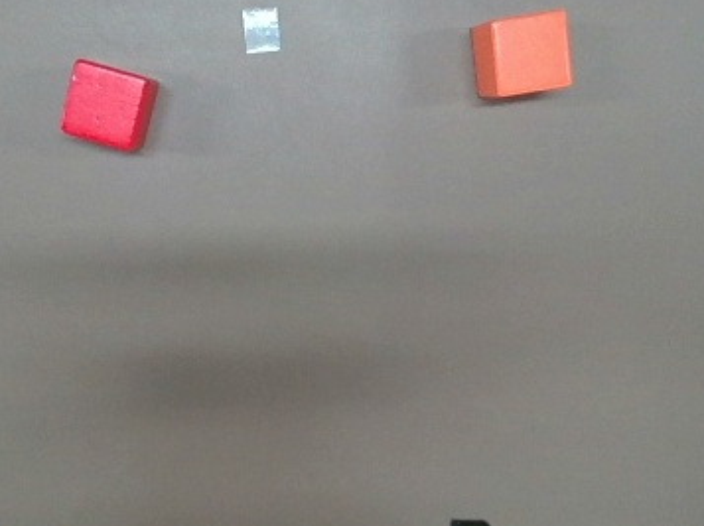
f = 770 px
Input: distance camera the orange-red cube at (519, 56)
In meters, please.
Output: approximately 0.500 meters
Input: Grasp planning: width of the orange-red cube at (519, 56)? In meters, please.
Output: approximately 0.063 meters
